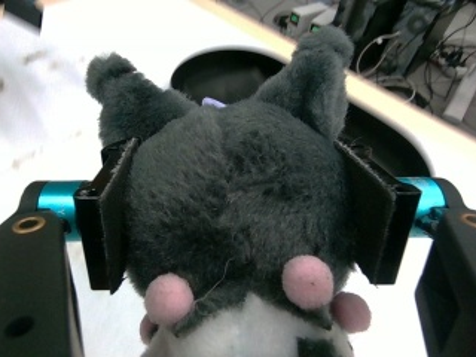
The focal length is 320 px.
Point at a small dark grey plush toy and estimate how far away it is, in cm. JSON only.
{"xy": [243, 231], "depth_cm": 8.2}
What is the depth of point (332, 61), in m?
0.10
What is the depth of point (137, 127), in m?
0.11
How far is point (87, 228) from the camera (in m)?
0.08
